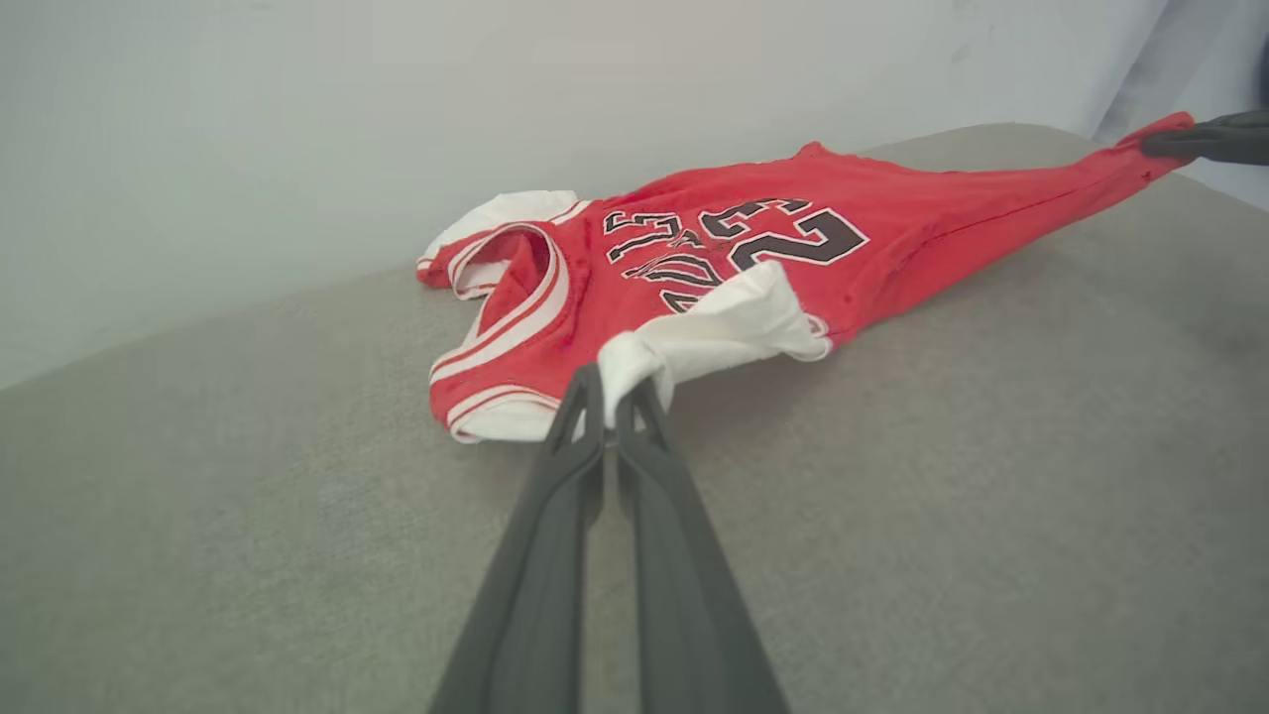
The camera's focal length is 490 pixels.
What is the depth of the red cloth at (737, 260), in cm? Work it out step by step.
Real size ≈ 39.6 cm
Opposite edges: (475, 325), (1157, 157)
Size in pixels = √((1157 − 475)² + (325 − 157)²) = 702 px
Distance from the camera = focal length × real size ÷ size in pixels = 490 × 39.6 ÷ 702 = 27.6 cm
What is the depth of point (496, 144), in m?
0.531
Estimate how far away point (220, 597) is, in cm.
19.5
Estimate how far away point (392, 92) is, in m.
0.466
